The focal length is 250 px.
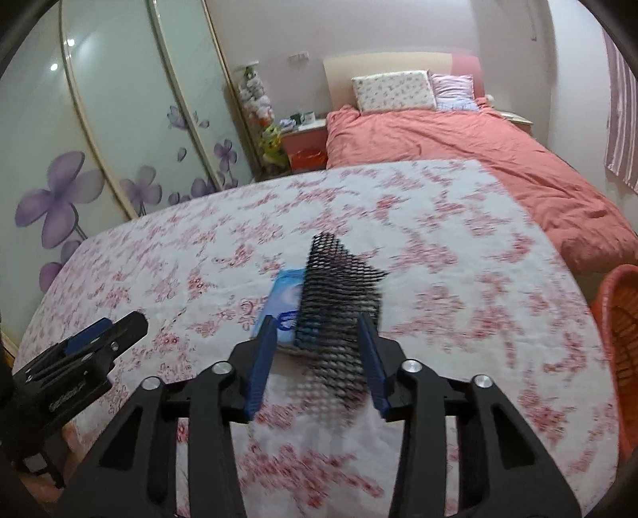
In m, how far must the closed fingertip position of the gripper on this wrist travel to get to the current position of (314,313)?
0.04

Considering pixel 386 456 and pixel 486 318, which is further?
pixel 486 318

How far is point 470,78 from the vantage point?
138.1 cm

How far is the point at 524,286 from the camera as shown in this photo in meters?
0.16

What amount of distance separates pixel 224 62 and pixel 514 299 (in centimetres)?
246.1

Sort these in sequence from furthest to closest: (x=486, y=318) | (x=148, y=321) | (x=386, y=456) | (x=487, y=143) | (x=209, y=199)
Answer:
(x=487, y=143)
(x=209, y=199)
(x=148, y=321)
(x=486, y=318)
(x=386, y=456)

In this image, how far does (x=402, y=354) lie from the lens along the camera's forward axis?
0.287ft

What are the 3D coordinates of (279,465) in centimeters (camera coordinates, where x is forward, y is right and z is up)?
(11.4, -2.5, -13.0)

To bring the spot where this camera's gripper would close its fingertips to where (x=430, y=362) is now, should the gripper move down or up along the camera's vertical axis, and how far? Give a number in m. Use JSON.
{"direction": "down", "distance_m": 0.033}

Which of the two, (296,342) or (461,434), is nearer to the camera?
(461,434)

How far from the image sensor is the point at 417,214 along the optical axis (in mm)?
261

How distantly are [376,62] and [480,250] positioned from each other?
208.5 cm

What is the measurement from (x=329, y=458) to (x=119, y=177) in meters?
1.25

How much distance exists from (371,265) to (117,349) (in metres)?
0.21

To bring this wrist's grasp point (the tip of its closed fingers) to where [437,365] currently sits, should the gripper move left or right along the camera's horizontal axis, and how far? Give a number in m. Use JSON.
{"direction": "right", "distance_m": 0.079}

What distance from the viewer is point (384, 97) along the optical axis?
155.1 centimetres

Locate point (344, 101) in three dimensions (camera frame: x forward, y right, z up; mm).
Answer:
(1742, 213, 1328)

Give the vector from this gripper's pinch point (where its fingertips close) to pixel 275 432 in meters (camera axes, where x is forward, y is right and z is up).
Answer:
(0.003, -0.030, -0.078)

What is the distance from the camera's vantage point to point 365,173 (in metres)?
0.36

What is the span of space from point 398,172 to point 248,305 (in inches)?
11.09

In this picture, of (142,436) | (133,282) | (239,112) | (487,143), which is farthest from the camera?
(239,112)

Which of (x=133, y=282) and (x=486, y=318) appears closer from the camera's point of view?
(x=486, y=318)

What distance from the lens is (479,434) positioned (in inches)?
1.81

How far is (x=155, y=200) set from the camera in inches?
41.27

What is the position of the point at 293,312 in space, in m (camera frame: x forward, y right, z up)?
(0.169, -0.018, -0.036)

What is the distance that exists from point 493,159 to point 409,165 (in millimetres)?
878

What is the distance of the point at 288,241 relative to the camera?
273 mm
